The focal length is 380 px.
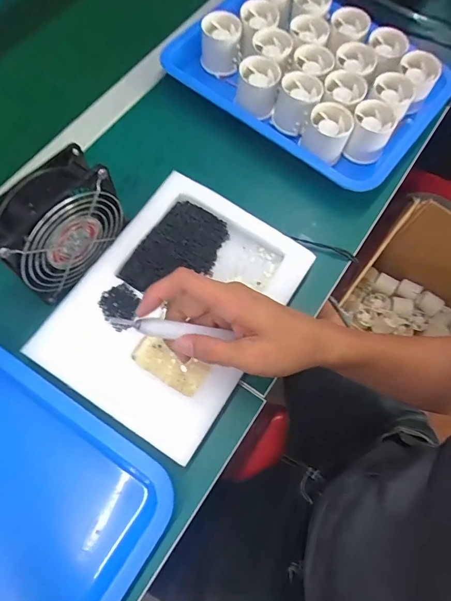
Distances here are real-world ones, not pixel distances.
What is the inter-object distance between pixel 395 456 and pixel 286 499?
0.158 meters

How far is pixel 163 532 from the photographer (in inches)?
12.55

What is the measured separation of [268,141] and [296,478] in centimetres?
45.1

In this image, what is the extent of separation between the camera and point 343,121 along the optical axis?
1.517 ft

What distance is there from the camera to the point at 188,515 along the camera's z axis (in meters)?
0.337

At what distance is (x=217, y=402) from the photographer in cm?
35.1

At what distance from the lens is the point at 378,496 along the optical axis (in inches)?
16.48

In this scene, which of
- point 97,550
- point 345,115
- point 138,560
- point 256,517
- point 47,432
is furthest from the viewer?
point 256,517

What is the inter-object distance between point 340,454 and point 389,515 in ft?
0.419

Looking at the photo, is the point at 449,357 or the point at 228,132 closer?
the point at 449,357

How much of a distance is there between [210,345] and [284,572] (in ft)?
1.167

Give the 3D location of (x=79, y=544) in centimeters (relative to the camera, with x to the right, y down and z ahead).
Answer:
(-14.0, 23.4, 36.7)

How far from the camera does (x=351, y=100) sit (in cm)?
47.6

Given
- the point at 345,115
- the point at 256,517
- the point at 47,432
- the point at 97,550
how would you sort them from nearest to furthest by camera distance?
the point at 97,550 → the point at 47,432 → the point at 345,115 → the point at 256,517

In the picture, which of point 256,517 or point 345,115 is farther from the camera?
point 256,517

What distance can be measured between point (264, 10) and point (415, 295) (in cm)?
85.2

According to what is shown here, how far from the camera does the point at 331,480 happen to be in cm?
49.4

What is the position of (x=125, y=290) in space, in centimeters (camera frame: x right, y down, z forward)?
(-9.9, -1.0, 38.0)

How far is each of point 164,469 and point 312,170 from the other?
36.3 cm

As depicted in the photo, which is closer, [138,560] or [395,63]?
[138,560]

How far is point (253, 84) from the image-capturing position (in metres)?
0.471

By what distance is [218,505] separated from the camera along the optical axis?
1.689ft

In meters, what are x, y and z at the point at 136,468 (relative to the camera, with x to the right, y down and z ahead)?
(-0.078, 0.148, 0.336)
